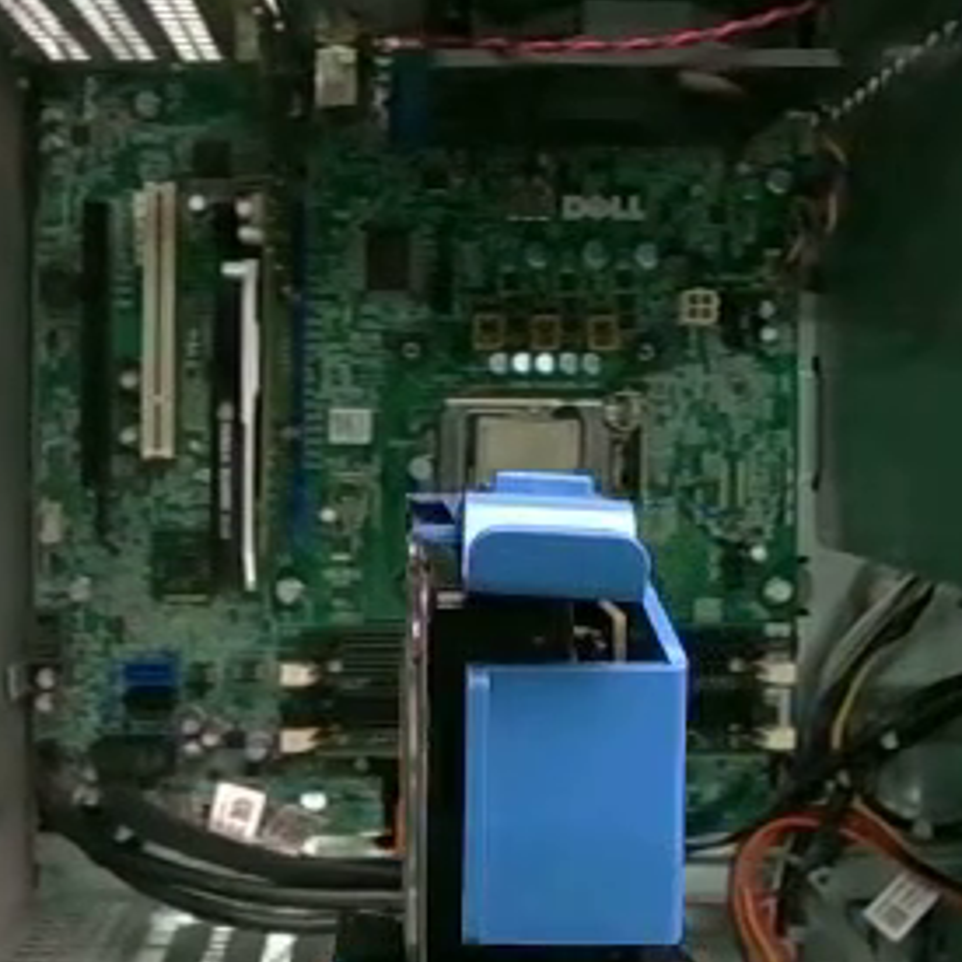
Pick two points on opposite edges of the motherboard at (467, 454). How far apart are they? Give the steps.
True size ≈ 24.4 cm
Opposite edges: (36, 454), (799, 454)
Size in the image = 799 - 36 = 763 px
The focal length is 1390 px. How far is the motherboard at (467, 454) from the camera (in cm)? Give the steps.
Distance from the camera = focal length · true size / size in the image = 1390 · 24.4 / 763 = 44.5 cm
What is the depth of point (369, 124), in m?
0.440
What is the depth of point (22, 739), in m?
0.432
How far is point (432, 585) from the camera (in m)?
0.136
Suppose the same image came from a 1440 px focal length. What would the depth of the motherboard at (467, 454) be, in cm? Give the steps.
Distance from the camera = focal length · true size / size in the image = 1440 · 24.4 / 763 = 46.0 cm
